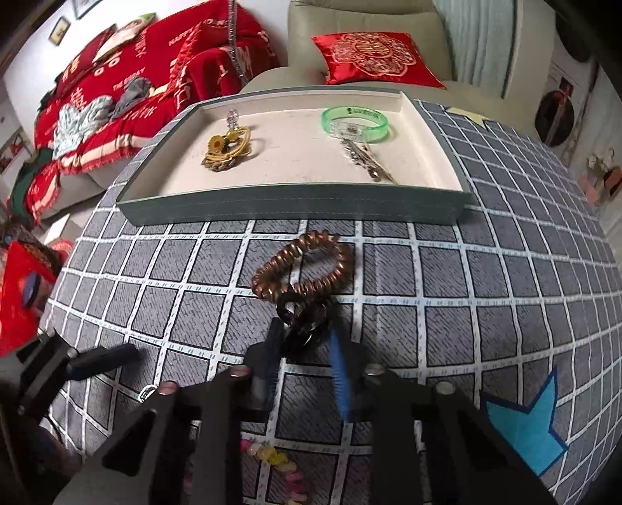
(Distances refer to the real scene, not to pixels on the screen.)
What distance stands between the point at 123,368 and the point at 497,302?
267mm

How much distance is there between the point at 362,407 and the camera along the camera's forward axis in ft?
0.215

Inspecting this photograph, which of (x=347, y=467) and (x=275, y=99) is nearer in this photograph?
(x=347, y=467)

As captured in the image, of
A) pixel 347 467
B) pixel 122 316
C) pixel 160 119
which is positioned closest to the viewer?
pixel 347 467

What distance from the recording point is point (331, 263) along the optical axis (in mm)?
152

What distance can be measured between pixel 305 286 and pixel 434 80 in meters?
0.892

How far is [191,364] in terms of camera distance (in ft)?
0.410

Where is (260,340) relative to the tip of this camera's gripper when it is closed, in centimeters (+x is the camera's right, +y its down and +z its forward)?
(-2.6, 0.6, 0.1)

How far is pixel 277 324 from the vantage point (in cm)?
11.7

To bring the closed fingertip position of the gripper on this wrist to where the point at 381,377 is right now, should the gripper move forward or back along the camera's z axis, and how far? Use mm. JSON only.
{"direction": "back", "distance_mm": 54}

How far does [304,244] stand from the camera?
5.80 inches

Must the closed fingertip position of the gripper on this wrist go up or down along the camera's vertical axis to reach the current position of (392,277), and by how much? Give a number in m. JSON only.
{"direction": "up", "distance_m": 0.029}

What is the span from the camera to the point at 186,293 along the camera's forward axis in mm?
150

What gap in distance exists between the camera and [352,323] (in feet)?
0.428

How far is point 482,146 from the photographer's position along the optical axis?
22.1cm

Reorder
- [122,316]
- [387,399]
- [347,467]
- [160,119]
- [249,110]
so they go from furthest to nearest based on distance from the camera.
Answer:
[160,119] → [249,110] → [122,316] → [347,467] → [387,399]

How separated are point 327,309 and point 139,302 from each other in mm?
140

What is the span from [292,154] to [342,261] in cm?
12.9

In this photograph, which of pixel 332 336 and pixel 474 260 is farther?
pixel 474 260

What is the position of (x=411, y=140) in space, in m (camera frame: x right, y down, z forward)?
(0.118, -0.137, 0.219)

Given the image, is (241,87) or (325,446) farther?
(241,87)

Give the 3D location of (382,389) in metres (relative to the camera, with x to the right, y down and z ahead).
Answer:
(0.026, 0.041, 0.069)

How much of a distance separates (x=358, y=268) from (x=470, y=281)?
8.0cm

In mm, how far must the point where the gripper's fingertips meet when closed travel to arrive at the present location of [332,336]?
26

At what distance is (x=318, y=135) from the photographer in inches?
8.97

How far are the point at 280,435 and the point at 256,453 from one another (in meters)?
0.017

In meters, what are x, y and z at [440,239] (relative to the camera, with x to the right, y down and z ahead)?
(0.099, -0.018, 0.153)
